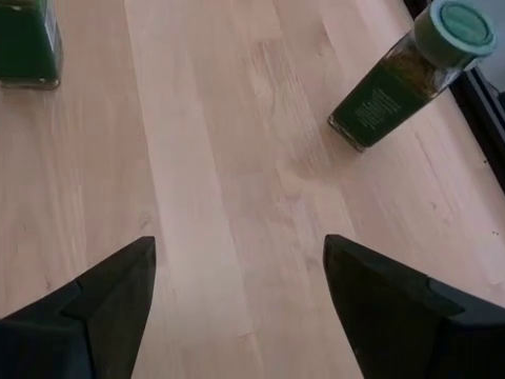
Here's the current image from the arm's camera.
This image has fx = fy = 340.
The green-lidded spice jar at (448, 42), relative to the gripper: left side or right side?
right

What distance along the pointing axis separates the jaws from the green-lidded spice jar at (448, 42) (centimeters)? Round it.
approx. 11 cm

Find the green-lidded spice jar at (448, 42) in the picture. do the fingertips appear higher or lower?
lower

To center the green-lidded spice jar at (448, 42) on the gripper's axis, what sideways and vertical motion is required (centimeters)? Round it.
12 cm to the right and 7 cm up

